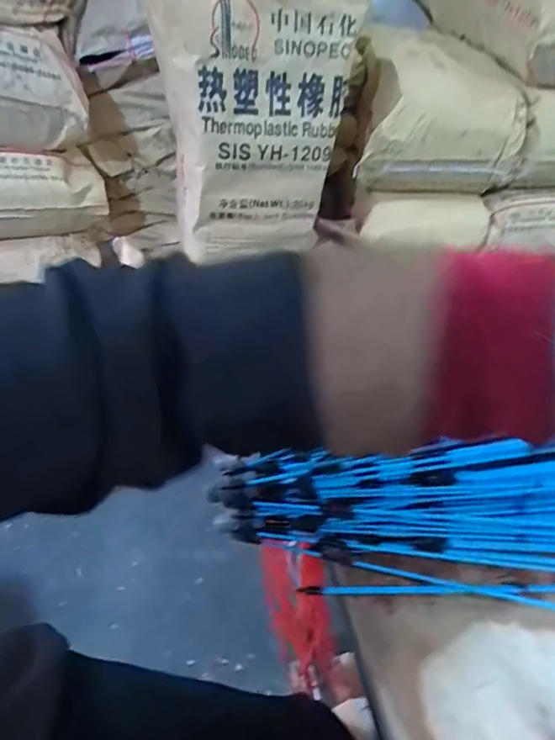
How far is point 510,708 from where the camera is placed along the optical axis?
27.8 centimetres

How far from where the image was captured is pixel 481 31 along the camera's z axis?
156.6cm

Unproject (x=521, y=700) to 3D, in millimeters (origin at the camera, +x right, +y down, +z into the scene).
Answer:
(141, 190, 281)

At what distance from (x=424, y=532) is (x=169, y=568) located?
99.5 cm

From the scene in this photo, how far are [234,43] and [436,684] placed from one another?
3.889 ft

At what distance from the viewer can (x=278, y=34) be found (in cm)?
107.6

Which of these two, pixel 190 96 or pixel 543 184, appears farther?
pixel 543 184

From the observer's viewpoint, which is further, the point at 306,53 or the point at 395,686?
the point at 306,53

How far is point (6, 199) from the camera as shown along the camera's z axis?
4.728ft

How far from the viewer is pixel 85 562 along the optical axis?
123.0 cm

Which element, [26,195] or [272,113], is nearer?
[272,113]

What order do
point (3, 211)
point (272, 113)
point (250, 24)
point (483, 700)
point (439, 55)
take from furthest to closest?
point (3, 211), point (439, 55), point (272, 113), point (250, 24), point (483, 700)

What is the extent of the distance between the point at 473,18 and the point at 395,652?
1.904 meters

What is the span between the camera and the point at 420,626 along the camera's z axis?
310mm

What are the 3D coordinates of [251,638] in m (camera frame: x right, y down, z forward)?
(-0.055, 0.571, 1.037)

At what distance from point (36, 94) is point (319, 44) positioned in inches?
30.67

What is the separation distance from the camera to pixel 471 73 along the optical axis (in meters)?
1.321

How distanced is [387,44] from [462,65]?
0.296 m

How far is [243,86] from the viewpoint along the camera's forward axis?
110.4cm

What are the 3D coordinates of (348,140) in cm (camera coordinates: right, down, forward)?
(24.4, -78.9, 167.4)

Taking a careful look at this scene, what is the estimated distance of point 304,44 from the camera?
1089 millimetres

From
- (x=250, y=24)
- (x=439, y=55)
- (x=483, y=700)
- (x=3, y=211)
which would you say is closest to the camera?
(x=483, y=700)

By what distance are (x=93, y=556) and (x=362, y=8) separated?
4.717ft
